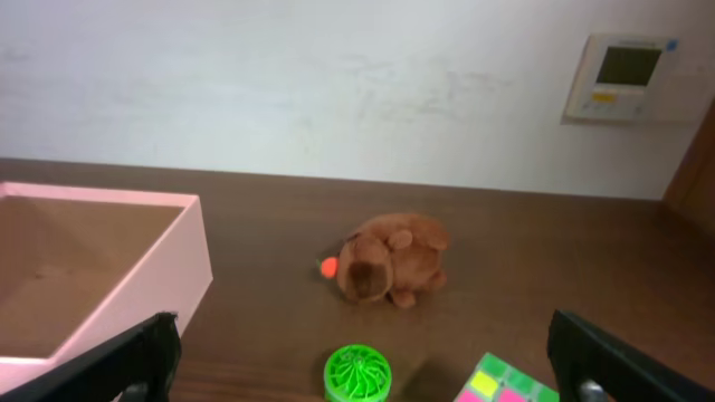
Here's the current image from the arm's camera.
Q1. If someone said the multicoloured puzzle cube located at (499, 384) is nearer the camera than the brown plush toy located at (388, 261), would they be wrong or right?
A1. right

Q2. Would pushing the brown plush toy located at (388, 261) away from the multicoloured puzzle cube located at (499, 384) send it rightward in this image?
A2. no

Q3. Which would survive longer if the image were gradually cropped from the right: the multicoloured puzzle cube located at (499, 384) or the brown plush toy located at (388, 261)?
A3. the brown plush toy

Q4. If the camera moved only as far as the multicoloured puzzle cube located at (499, 384) is away, would it still fall short of the brown plush toy located at (388, 261)?
A4. yes

